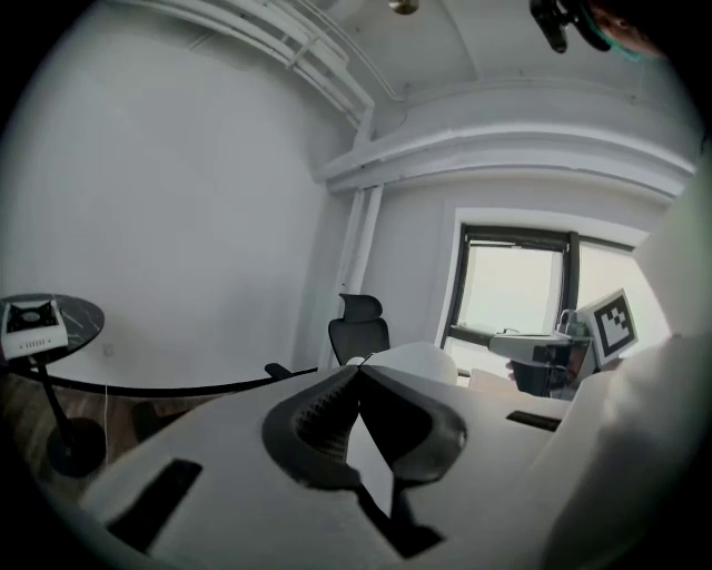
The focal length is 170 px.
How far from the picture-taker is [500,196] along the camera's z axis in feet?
2.98

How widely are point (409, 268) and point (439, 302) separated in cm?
34.7

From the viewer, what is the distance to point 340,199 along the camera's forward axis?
1.74 meters

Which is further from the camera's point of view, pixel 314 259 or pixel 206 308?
pixel 314 259

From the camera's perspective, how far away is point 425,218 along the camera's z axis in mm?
1252

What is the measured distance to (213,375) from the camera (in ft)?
3.29

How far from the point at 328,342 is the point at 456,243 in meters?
1.37

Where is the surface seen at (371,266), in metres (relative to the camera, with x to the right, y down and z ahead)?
(0.130, -0.154, 1.510)

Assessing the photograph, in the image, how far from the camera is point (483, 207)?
981mm

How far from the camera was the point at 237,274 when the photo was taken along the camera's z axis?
1108 millimetres

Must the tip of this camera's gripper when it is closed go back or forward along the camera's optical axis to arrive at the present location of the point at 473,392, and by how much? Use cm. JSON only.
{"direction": "back", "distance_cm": 4.6}

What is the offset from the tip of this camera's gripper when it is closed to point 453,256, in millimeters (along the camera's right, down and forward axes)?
(710, -254, 1030)

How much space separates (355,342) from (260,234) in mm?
1077

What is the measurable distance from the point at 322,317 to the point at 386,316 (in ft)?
2.53

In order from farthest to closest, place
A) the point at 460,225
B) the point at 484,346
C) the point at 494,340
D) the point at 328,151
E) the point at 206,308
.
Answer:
the point at 328,151 → the point at 460,225 → the point at 484,346 → the point at 206,308 → the point at 494,340

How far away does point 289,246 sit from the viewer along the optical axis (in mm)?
1399

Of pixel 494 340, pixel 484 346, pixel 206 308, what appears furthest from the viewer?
pixel 484 346

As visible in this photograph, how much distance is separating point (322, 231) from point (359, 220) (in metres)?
0.42

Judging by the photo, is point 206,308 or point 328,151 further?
point 328,151

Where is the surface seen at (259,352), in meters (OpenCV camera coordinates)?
(-0.857, 0.610, 1.307)

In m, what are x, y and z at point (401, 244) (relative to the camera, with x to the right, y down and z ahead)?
(0.371, -0.328, 1.359)

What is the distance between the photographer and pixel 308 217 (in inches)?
58.48

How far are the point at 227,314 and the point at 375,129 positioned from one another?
7.693 ft

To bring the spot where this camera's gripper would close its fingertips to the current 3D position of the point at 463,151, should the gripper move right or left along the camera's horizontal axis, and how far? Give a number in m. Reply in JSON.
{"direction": "right", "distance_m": 0.656}

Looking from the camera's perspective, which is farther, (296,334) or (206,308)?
(296,334)

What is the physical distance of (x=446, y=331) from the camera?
1273 mm

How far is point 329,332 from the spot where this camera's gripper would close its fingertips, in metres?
0.69
